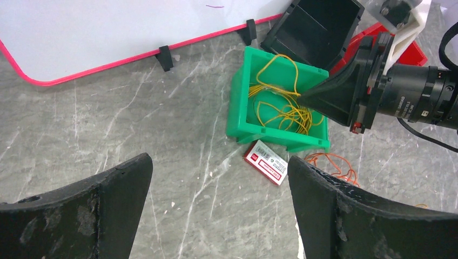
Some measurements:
Question: How far forward along the approach axis does the small red-and-white box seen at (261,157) sit relative to the gripper's fingertips?
Answer: 11.4 cm

Question: would 30 cm of forward travel leave the gripper short of the whiteboard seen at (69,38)
Answer: No

Question: In order to align with the green bin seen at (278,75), should the arm translate left or right?
Answer: Right

Question: How far do I need to slide sideways to line up with the small red-and-white box?
Answer: 5.6 cm right

